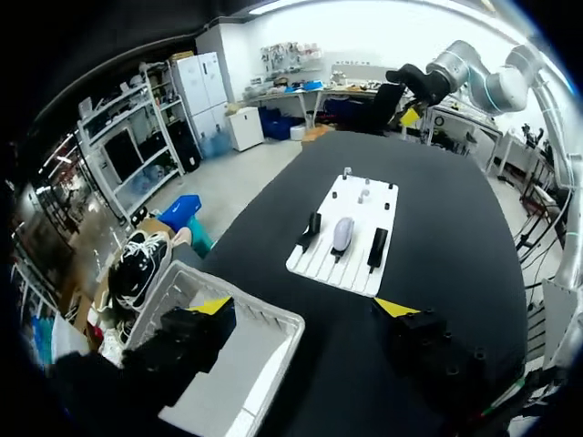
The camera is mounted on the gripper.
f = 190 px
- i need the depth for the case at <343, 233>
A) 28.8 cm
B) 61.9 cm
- A
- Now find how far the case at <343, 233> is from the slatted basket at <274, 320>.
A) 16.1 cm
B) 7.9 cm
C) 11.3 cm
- A
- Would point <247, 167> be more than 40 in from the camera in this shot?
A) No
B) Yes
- B
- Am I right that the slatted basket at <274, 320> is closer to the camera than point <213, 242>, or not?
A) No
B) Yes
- B
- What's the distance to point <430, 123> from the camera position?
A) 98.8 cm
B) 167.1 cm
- B
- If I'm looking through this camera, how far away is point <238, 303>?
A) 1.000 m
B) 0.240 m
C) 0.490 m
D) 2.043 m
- B
